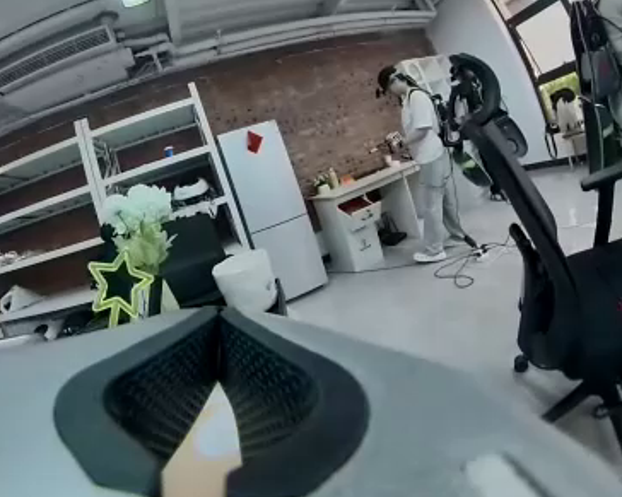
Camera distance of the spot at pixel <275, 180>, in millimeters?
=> around 2001 millimeters
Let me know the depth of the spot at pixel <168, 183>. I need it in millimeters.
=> around 2148 millimeters
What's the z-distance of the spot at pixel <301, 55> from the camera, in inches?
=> around 99.5 inches
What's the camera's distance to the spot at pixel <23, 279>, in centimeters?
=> around 163.3 centimeters
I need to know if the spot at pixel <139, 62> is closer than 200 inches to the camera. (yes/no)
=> yes
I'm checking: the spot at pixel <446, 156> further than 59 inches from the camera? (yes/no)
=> yes
